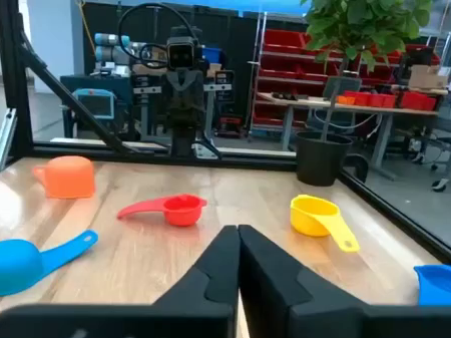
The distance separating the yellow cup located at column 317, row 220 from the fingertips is 36.6 cm.
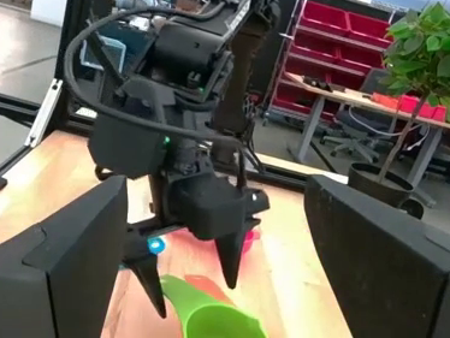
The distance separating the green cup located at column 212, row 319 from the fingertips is 30.8 cm.
